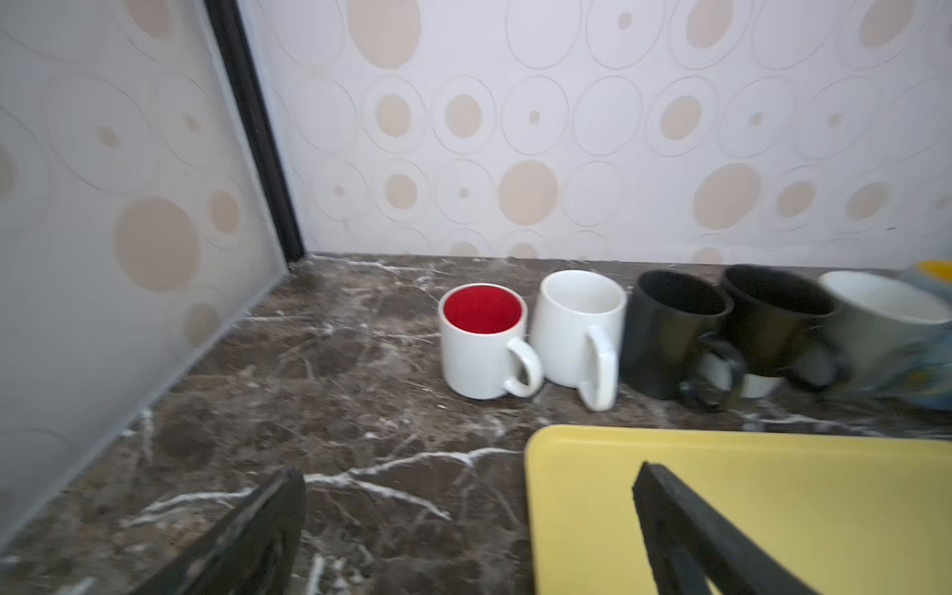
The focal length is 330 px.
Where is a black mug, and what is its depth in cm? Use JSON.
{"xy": [679, 343], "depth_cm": 30.1}
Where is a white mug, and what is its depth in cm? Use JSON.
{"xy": [576, 329], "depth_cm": 31.4}
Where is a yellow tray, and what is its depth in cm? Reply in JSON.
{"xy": [844, 505], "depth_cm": 26.3}
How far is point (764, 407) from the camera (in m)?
0.351
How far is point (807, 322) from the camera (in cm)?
28.5
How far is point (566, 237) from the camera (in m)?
0.616
